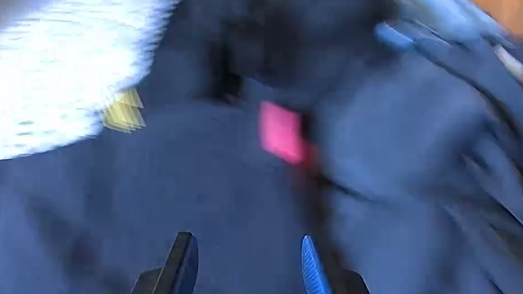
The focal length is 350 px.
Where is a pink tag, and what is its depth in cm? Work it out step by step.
Position in the image: (279, 124)
Opposite edges: (259, 134), (300, 131)
Apparent size = √((300 − 259)² + (134 − 131)²) = 41 px
Real size ≈ 3.3 cm
Depth = focal length × real size ÷ apparent size = 350 × 3.3 ÷ 41 = 28.2 cm
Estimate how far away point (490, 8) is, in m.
0.364
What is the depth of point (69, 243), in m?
0.285
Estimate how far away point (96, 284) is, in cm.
25.8
